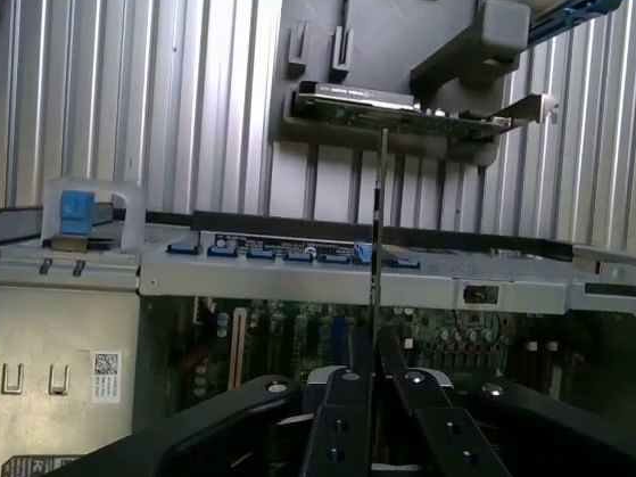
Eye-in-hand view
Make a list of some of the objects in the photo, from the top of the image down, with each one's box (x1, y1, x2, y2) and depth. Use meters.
light blue plastic object: [59, 190, 94, 237], 0.211 m
light blue plastic object: [166, 239, 201, 256], 0.242 m
light blue plastic object: [354, 242, 372, 264], 0.267 m
light blue plastic object: [207, 245, 238, 258], 0.237 m
light blue plastic object: [282, 253, 313, 263], 0.244 m
green motherboard: [182, 298, 514, 405], 0.364 m

